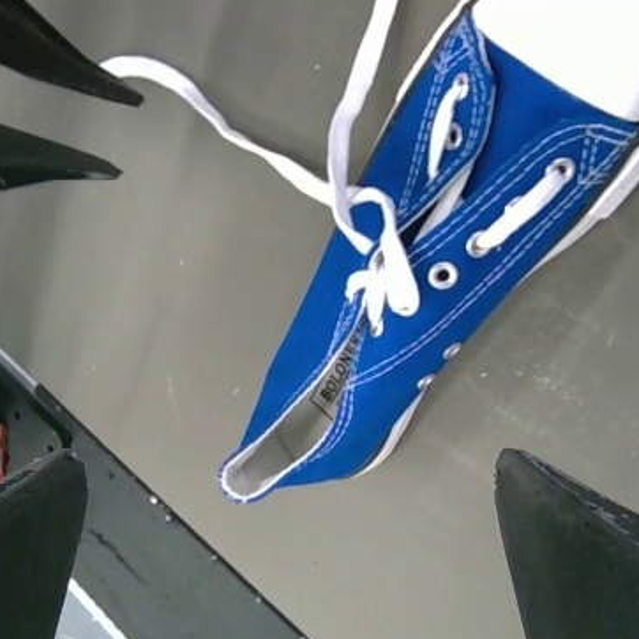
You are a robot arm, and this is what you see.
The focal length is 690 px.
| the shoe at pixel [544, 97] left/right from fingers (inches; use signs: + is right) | 3 |
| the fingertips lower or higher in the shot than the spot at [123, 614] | higher |
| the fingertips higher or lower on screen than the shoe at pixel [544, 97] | lower |
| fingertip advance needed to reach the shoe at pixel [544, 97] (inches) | 5 |
